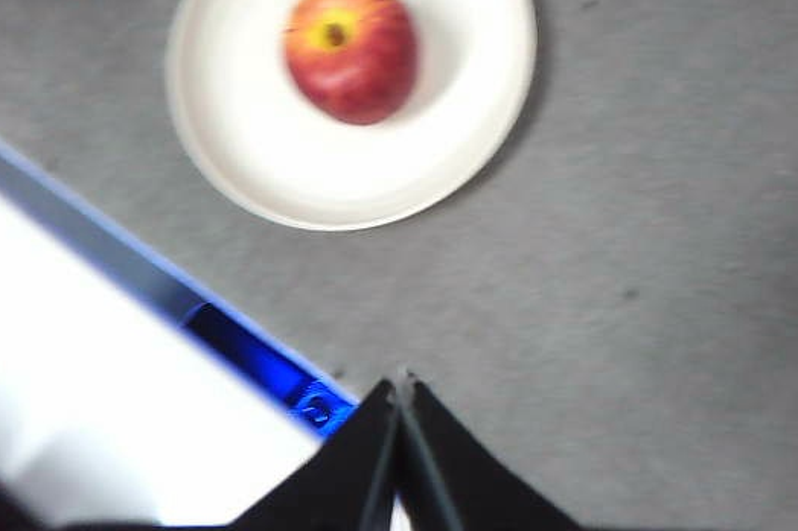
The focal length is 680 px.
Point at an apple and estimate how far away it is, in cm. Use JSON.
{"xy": [351, 38], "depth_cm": 33.3}
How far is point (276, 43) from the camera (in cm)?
40.5
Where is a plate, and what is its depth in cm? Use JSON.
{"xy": [302, 168], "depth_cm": 39.0}
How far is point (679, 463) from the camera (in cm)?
35.1
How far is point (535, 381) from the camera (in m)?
0.365
